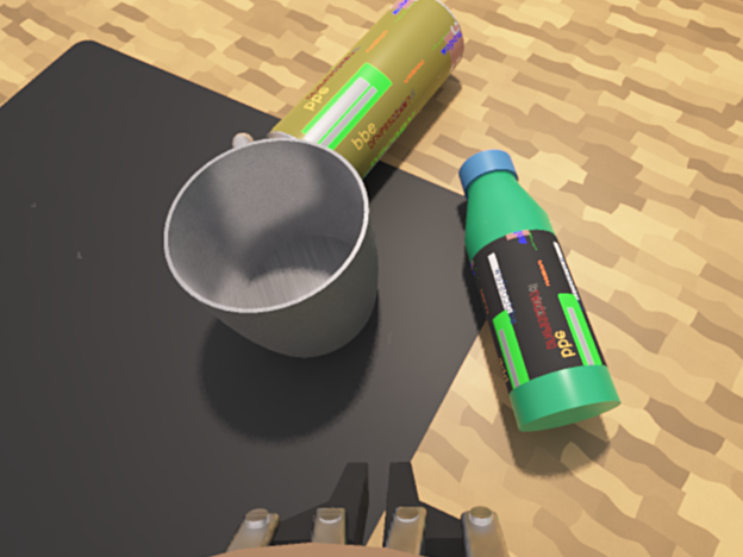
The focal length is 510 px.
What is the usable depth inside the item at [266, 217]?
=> 72mm
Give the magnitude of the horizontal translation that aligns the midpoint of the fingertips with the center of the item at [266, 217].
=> 115mm
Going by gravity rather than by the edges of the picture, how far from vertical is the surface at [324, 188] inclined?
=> 3 degrees
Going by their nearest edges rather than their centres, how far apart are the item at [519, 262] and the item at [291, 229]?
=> 45mm
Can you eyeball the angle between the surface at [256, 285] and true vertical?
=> 90 degrees
